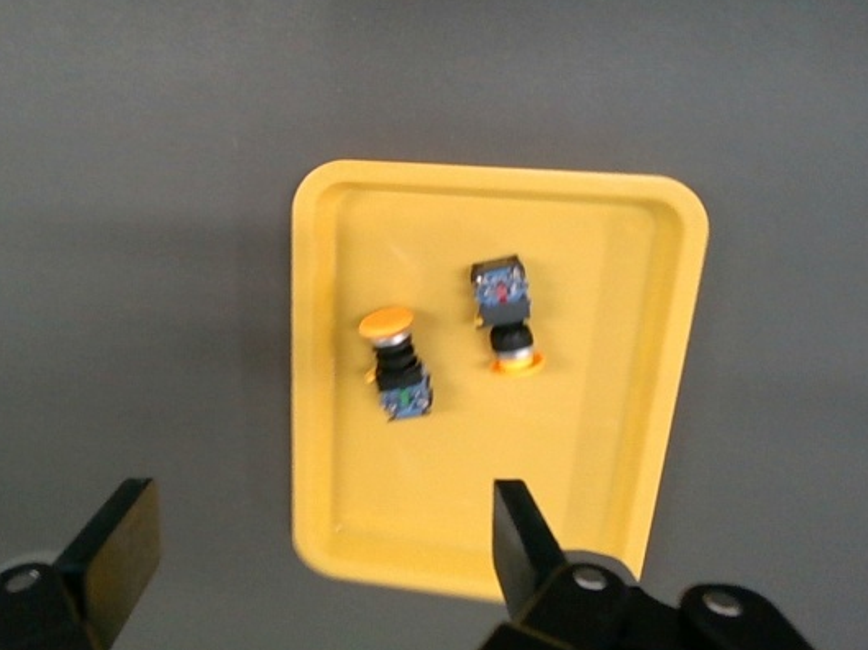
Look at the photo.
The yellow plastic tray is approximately 265 mm in width.
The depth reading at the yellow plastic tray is 517 mm.
